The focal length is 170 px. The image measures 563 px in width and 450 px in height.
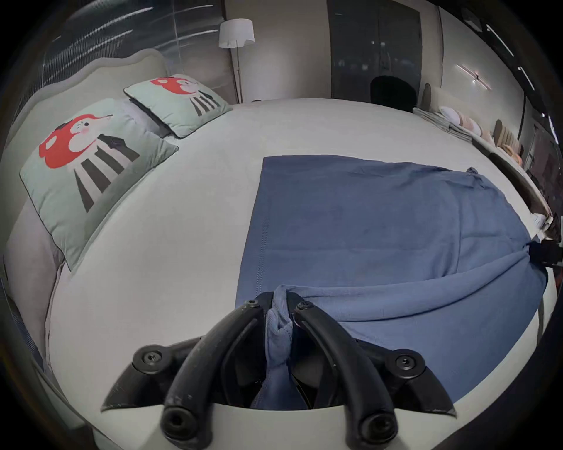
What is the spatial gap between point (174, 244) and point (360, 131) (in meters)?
0.448

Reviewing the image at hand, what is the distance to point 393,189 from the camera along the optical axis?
18.3 centimetres

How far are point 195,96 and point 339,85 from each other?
2.220 m

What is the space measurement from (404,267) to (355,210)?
3.05 inches

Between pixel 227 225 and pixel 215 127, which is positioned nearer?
pixel 227 225

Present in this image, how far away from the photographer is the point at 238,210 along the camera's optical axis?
0.188m

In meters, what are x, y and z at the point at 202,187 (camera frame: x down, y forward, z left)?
(-0.056, 0.232, 0.121)

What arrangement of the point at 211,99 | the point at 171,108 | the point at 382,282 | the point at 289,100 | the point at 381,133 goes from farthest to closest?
1. the point at 289,100
2. the point at 211,99
3. the point at 171,108
4. the point at 381,133
5. the point at 382,282

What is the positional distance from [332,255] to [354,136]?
0.316 metres

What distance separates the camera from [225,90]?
1588mm

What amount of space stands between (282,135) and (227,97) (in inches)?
81.34

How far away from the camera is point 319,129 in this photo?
35.4cm

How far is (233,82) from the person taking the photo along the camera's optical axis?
5.590ft

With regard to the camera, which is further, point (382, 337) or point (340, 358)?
point (382, 337)

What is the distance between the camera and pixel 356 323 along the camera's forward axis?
4.01 inches

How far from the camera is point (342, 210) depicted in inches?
6.64

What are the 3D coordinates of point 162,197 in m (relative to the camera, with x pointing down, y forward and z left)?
(-0.045, 0.232, 0.202)

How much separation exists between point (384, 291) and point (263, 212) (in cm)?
14.0

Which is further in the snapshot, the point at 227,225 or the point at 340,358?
the point at 227,225

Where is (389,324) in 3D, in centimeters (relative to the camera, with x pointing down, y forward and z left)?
(7.7, 9.6, -8.3)

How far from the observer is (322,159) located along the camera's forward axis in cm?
23.7

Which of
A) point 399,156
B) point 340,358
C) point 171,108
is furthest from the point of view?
point 171,108

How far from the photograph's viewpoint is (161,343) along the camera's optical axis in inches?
3.69
